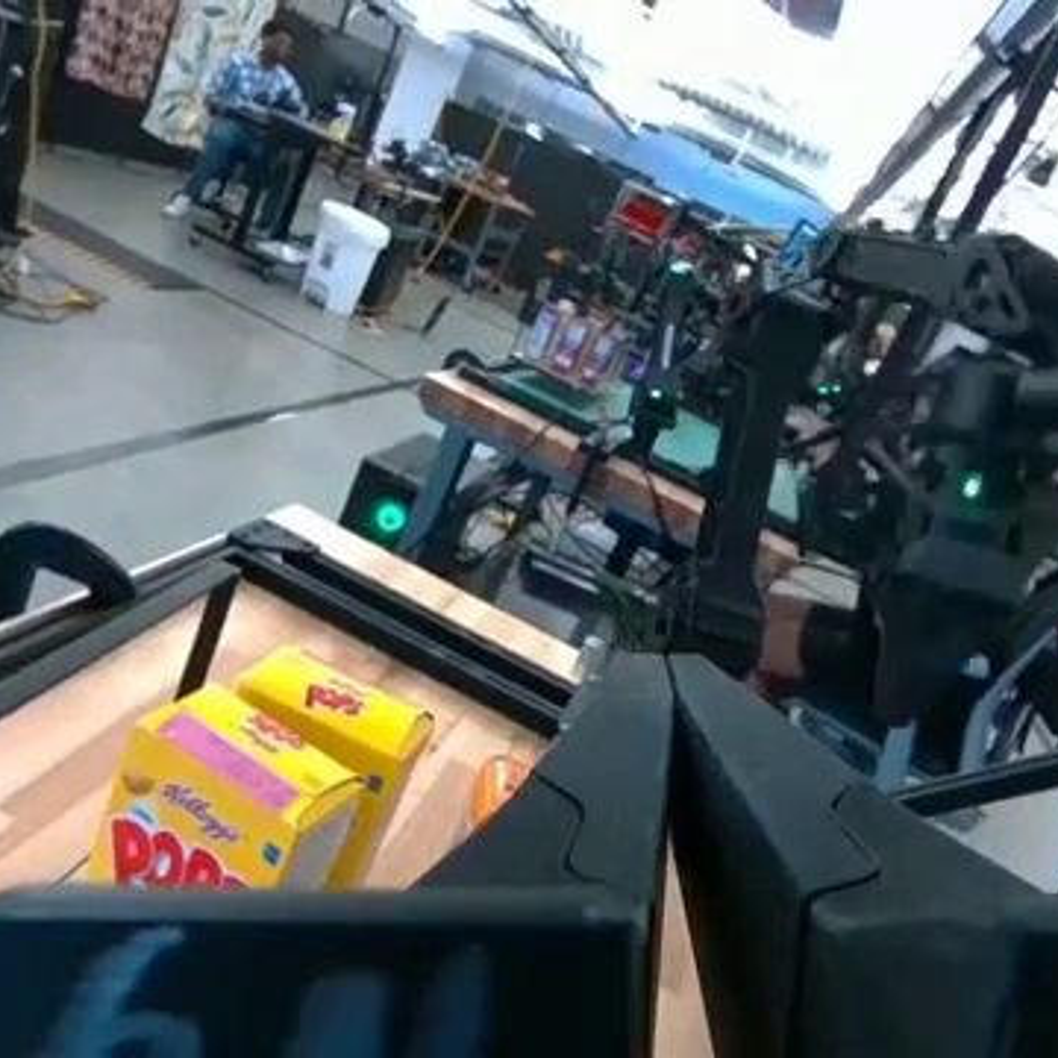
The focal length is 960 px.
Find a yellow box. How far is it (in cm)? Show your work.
Position in the image: (233, 806)
Edges: (122, 772), (338, 848)
Span in the image = sqrt((338 - 122)^2 + (848 - 772)^2) = 229 px
Actual span: about 8.0 cm
Depth = focal length * actual span / span in the image = 960 * 8.0 / 229 = 33.5 cm
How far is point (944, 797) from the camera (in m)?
0.726
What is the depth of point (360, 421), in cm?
432.3
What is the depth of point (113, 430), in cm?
313.8
